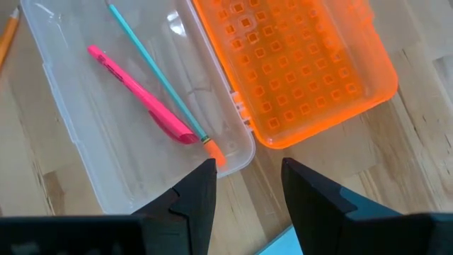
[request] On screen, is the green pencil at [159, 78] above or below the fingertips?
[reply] above
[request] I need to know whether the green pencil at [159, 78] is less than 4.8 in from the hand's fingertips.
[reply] no
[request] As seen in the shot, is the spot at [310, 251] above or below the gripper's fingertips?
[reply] below
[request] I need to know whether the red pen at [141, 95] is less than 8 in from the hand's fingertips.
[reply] yes
